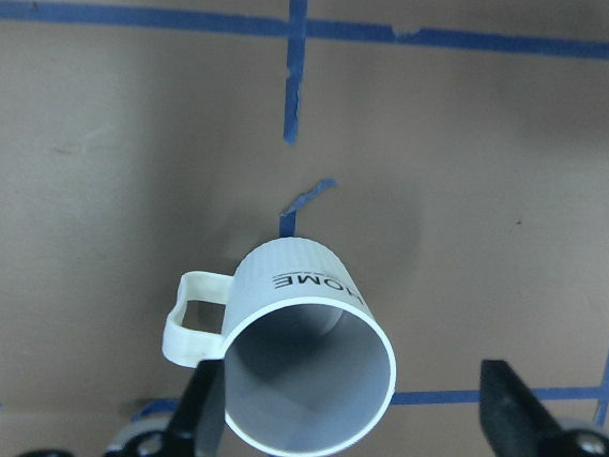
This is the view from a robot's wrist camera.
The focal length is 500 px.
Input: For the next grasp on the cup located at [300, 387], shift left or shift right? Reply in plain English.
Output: From the hand's current position, the cup located at [300, 387] is to the left.
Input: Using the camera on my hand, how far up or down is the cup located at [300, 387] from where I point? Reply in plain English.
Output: In the wrist camera image, the vertical offset of the cup located at [300, 387] from the gripper's pointing line is 61 millimeters down.
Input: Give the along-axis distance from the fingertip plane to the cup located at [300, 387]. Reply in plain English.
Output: The remaining forward travel before the fingers are even with the cup located at [300, 387] is 114 millimeters.
